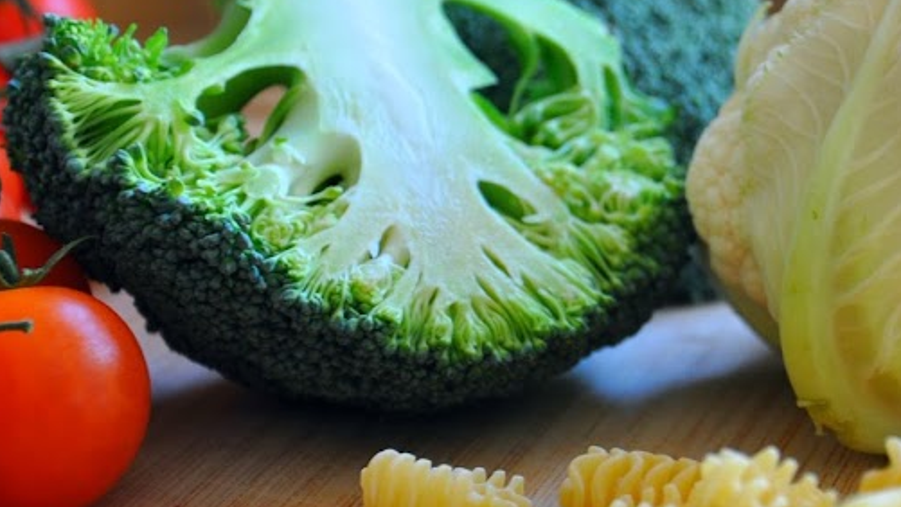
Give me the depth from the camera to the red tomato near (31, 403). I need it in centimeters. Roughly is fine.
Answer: It's roughly 42 centimeters from the lens.
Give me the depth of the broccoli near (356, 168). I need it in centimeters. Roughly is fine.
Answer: It's roughly 48 centimeters from the lens.
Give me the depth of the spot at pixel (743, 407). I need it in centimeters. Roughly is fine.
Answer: It's roughly 48 centimeters from the lens.
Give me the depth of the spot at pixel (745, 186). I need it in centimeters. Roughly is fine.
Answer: It's roughly 47 centimeters from the lens.
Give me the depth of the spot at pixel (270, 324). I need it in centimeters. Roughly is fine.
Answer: It's roughly 45 centimeters from the lens.
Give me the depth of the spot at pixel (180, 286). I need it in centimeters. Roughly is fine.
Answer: It's roughly 45 centimeters from the lens.
